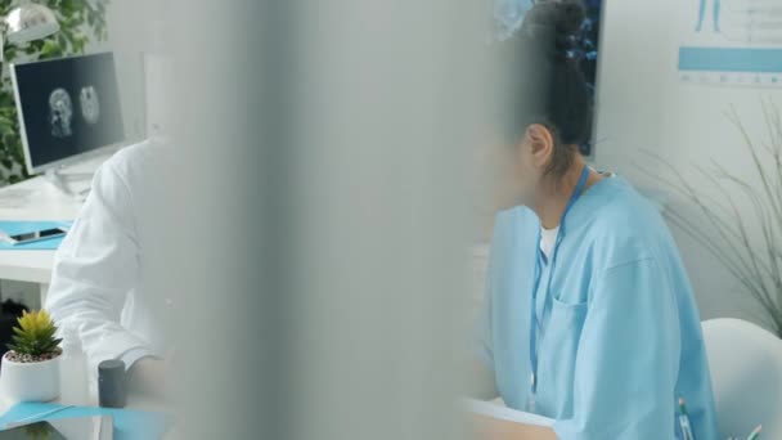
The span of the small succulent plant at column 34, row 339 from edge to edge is 0.3 feet.
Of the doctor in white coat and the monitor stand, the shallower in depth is the doctor in white coat.
